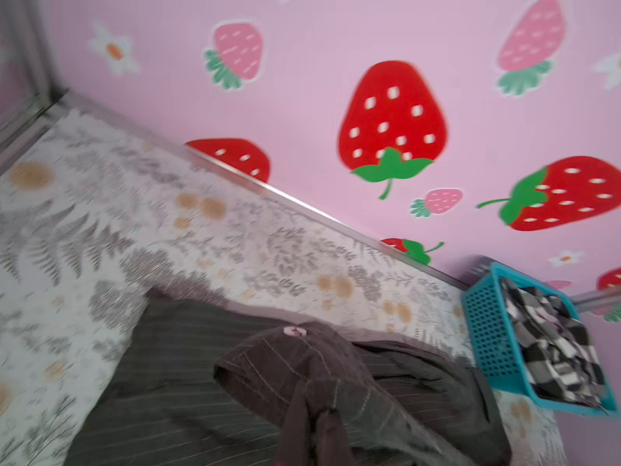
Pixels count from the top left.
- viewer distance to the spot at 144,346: 28 centimetres
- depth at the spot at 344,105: 37 centimetres
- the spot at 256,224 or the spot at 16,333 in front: the spot at 16,333
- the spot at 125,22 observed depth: 32 centimetres
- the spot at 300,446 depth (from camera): 6 centimetres
